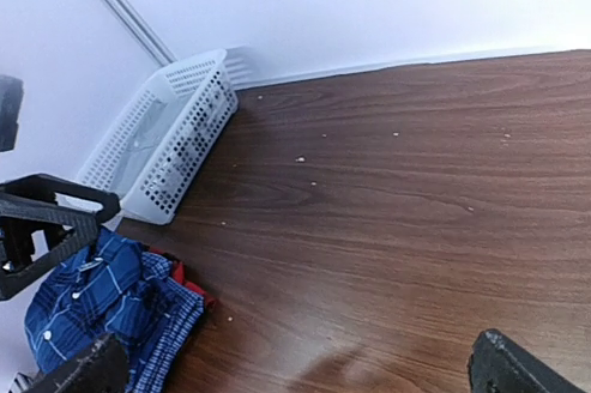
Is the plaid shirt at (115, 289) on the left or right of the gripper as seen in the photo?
Left, that's it.

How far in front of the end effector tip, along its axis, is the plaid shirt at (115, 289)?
Close to 27.0 centimetres.

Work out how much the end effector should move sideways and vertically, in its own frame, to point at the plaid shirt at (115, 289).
You'd move 21.8 centimetres left and 24.8 centimetres down.

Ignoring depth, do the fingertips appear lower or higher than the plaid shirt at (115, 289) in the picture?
In the picture, the fingertips appear lower than the plaid shirt at (115, 289).

